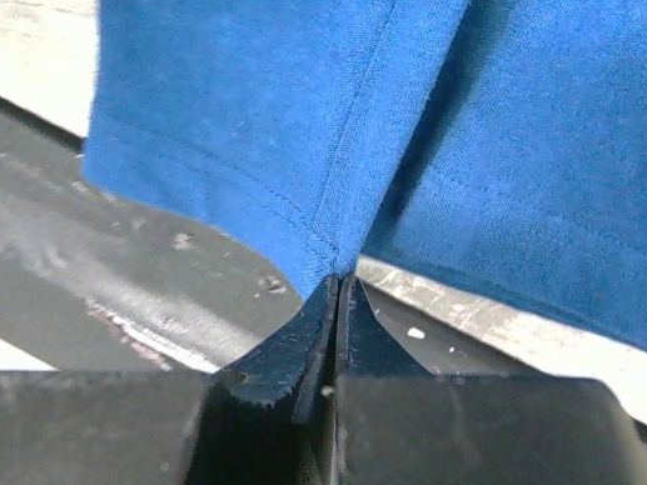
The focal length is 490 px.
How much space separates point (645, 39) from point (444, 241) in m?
0.071

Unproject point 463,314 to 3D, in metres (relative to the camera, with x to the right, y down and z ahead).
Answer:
(0.047, 0.024, 0.163)

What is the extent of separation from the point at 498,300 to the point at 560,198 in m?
0.039

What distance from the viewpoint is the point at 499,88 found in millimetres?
121

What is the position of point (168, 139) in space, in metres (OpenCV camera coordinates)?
(-0.050, -0.033, 0.162)

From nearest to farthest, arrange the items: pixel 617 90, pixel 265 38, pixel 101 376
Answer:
pixel 101 376
pixel 617 90
pixel 265 38

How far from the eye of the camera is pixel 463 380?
3.4cm

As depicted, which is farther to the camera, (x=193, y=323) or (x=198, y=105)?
(x=193, y=323)

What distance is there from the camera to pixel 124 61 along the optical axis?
0.153 meters

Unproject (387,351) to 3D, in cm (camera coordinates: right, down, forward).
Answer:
(1.2, 2.0, 8.9)

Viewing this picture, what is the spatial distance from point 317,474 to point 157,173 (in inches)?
4.90

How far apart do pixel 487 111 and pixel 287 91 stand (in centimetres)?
5.6

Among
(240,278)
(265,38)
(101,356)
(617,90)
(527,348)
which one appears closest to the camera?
(617,90)

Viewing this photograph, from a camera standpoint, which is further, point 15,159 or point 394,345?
point 15,159

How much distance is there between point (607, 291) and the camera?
136mm

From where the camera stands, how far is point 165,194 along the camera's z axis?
17.0 centimetres

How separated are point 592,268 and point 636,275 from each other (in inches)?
0.47

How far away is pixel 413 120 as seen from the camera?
0.125 metres

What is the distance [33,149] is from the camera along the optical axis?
7.43 inches

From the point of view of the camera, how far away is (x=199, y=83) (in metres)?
0.150

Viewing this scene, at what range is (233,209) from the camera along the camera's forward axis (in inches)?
6.41

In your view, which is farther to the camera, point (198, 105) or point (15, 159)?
point (15, 159)

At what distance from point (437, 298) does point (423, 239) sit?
0.029m
